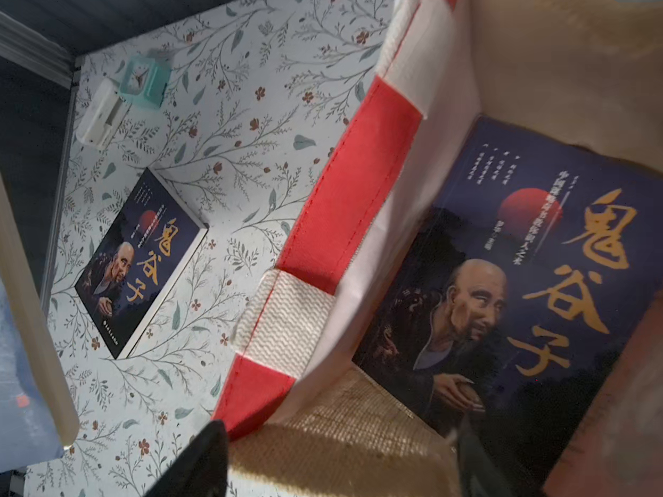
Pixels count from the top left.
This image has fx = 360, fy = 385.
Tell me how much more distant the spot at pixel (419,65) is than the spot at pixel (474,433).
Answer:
2.3 inches
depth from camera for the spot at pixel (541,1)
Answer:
5.8 inches
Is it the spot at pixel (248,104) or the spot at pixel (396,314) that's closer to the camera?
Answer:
the spot at pixel (396,314)
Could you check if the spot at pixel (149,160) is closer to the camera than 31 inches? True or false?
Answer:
true
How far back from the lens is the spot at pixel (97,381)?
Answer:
20.9 inches
